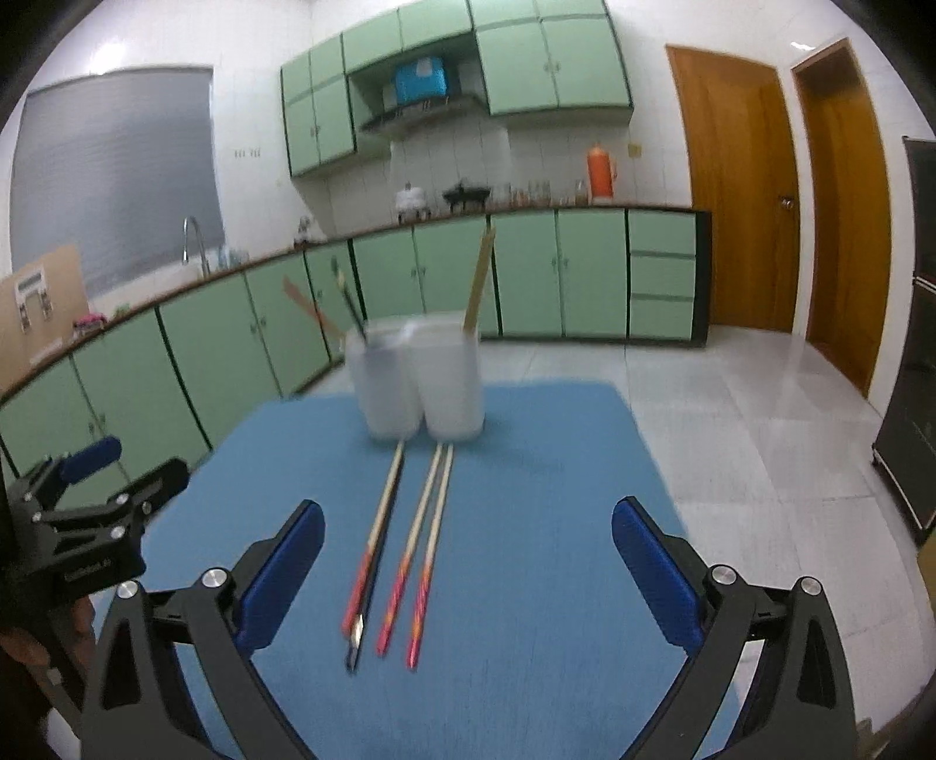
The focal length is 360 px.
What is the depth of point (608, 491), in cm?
29.9
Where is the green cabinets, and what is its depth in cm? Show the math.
Pixel: (527, 275)
Edges: (495, 276), (557, 272)
Span in pixels = sqrt((557 - 495)^2 + (276 - 272)^2) = 62 px
True span: about 33.9 cm
Distance = focal length * true span / span in pixels = 360 * 33.9 / 62 = 196.8 cm
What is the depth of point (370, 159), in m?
2.185
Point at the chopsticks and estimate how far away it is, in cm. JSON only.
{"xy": [403, 562], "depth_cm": 25.4}
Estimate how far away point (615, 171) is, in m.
1.541
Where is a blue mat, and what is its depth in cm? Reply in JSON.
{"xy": [527, 673], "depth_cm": 16.8}
